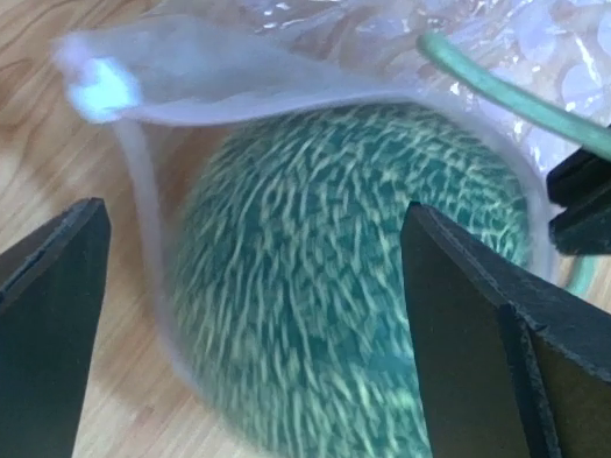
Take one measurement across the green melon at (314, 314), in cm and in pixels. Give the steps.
True size: about 11.0 cm
Endpoints: (251, 442), (419, 106)
Size in pixels = sqrt((419 - 251)^2 + (442 - 106)^2) = 376 px
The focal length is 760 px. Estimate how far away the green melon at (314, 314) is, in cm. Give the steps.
Depth = focal length * true size / size in pixels = 760 * 11.0 / 376 = 22.2 cm
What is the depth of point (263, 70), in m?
0.300
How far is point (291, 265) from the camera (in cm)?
20.8
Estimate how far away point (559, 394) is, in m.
0.072
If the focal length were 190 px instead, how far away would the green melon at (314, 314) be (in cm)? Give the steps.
Depth = focal length * true size / size in pixels = 190 * 11.0 / 376 = 5.6 cm
